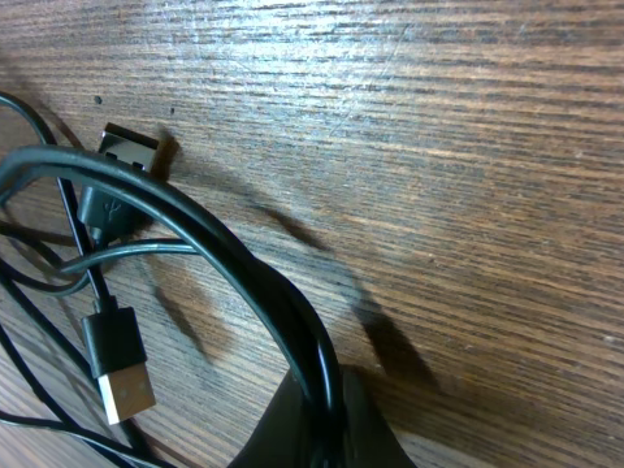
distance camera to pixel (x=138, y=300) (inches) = 5.1
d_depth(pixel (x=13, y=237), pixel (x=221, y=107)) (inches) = 2.5
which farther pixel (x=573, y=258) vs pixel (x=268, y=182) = pixel (x=268, y=182)
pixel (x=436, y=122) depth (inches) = 2.7
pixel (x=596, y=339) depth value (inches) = 2.6
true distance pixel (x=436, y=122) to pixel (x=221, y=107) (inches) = 1.8
